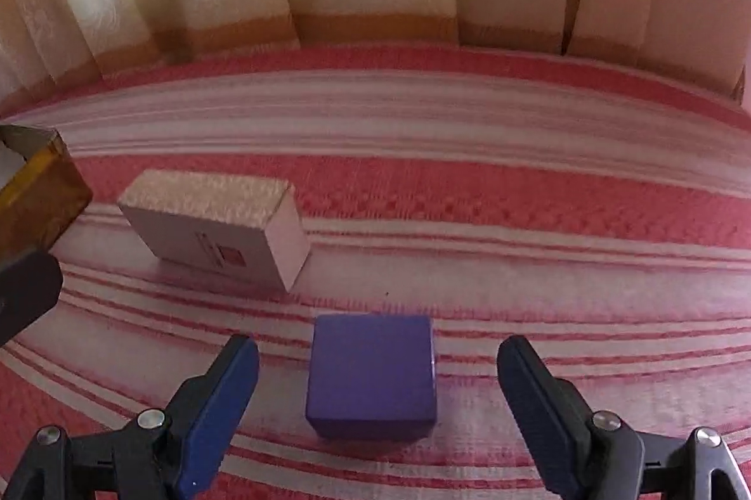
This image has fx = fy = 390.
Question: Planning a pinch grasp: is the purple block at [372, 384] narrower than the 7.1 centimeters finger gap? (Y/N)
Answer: Y

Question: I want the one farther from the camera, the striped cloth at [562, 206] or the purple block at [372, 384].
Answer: striped cloth

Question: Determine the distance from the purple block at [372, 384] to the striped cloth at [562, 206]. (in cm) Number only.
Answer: 13.7

